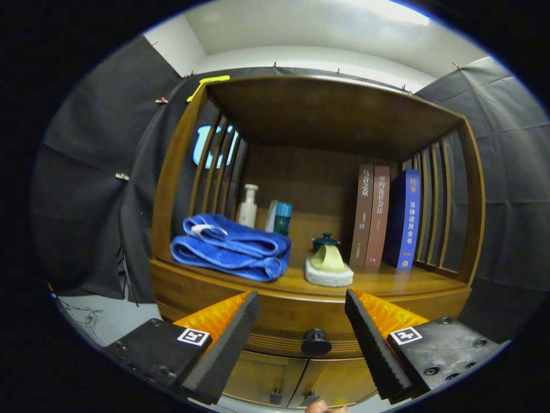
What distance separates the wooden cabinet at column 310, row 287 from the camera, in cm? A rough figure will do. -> 23
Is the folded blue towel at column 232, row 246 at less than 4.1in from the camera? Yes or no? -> No.
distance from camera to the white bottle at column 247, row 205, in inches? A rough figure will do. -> 18
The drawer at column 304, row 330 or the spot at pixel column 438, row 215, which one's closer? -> drawer at column 304, row 330
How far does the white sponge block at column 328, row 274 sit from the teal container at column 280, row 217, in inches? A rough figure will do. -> 9
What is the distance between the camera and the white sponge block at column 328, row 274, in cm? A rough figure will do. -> 24
